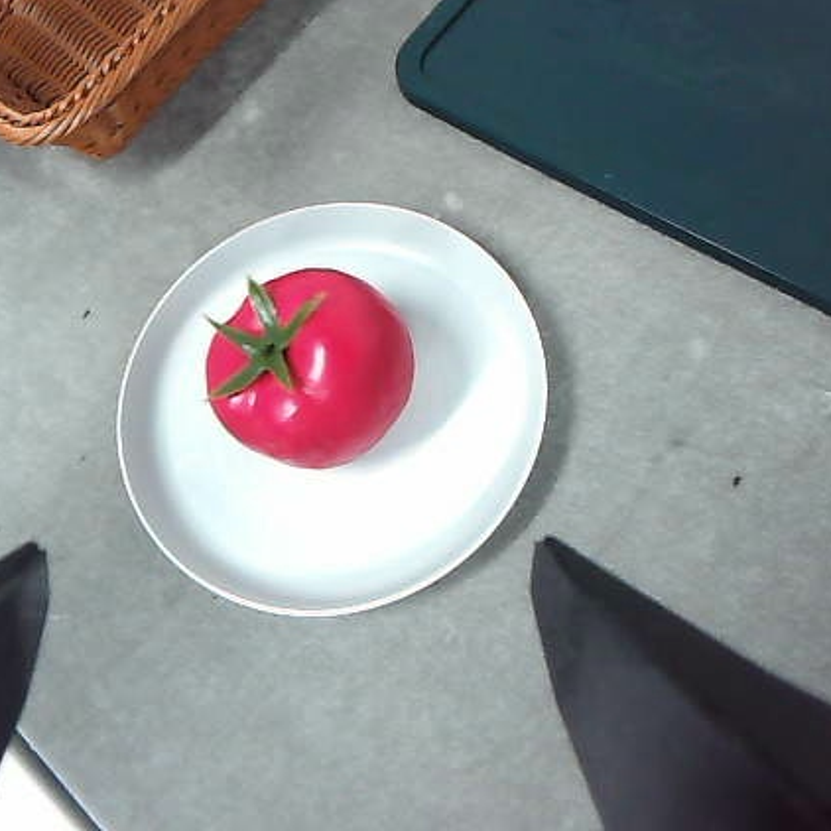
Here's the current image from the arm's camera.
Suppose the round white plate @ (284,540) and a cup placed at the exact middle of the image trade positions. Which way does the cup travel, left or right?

left

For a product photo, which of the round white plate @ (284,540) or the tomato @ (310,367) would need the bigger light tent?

the round white plate

